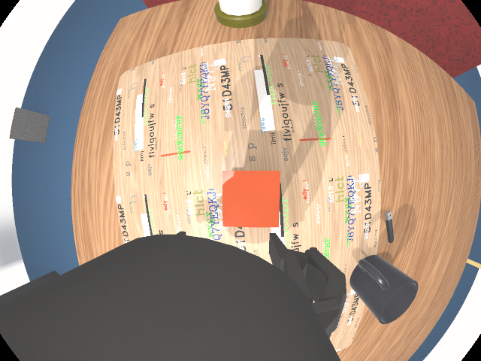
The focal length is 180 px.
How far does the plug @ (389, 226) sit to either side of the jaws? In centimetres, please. 23.6 cm to the right
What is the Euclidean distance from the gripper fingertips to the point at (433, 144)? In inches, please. 16.0 in
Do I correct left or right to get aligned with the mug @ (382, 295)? Right
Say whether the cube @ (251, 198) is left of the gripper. Nope
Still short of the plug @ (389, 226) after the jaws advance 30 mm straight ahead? Yep
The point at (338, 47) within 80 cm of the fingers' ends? Yep
